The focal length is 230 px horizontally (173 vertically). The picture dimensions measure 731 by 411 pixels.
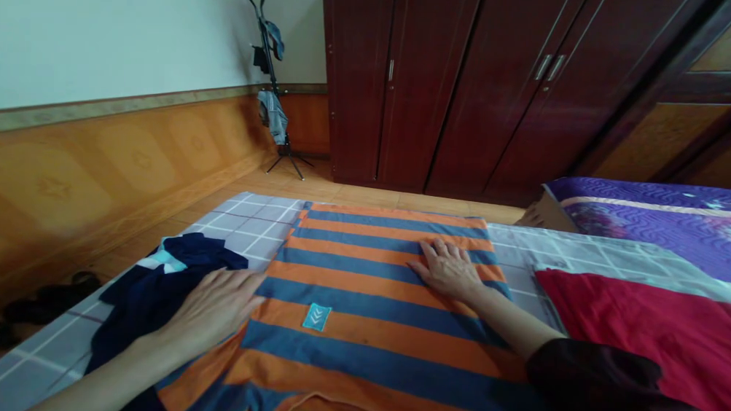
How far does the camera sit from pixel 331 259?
1.447ft

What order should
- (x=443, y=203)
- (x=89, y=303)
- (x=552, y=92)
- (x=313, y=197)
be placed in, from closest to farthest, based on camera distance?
(x=89, y=303)
(x=552, y=92)
(x=313, y=197)
(x=443, y=203)

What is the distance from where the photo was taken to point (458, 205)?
179.1 cm

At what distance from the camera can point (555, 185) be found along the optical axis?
109.8 cm

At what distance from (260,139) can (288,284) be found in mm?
2079

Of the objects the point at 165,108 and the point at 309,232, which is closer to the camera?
the point at 309,232

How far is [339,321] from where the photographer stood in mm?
354

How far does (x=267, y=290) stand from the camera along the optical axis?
1.258 feet

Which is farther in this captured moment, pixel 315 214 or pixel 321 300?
pixel 315 214

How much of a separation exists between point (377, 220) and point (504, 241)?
0.265 metres

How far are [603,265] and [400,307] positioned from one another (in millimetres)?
401

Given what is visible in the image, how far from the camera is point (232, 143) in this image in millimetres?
1720

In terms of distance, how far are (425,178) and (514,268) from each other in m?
1.368

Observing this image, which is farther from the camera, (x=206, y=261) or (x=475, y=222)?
(x=475, y=222)

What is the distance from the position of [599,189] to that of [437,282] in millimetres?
1079

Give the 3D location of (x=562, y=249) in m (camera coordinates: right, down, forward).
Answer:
(0.383, 0.110, 0.509)

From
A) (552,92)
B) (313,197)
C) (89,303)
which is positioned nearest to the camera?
(89,303)

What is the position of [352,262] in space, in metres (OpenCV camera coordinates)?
(-0.027, 0.136, 0.437)

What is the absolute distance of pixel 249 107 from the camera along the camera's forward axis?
5.749ft

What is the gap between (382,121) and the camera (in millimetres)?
1378

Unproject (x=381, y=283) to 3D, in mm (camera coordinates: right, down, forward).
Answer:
(24, 166, 401)

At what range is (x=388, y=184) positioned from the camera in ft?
6.114

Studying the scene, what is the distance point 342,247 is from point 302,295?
0.432 feet
